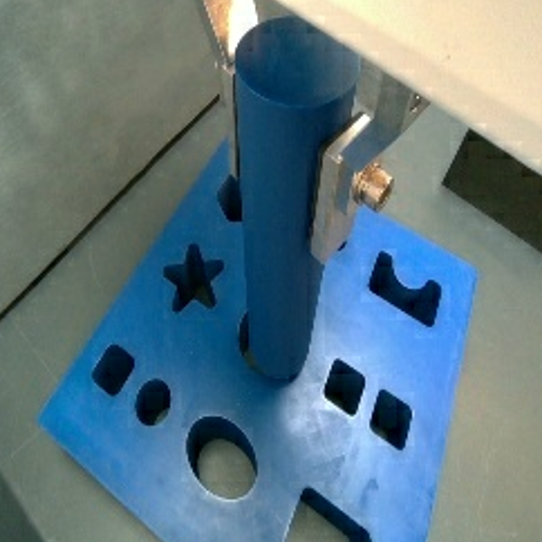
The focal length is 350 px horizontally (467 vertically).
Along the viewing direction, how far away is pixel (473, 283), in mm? Depth: 269 millimeters.
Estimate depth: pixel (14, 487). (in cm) I'd say 24.1 centimeters.
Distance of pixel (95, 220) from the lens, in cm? The depth is 33.6 centimeters.
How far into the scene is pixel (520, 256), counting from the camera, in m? It's about 0.344 meters away.
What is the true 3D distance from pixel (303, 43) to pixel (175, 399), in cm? That's roughly 17.4 centimeters.
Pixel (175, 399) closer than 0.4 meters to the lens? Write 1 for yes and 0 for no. 1
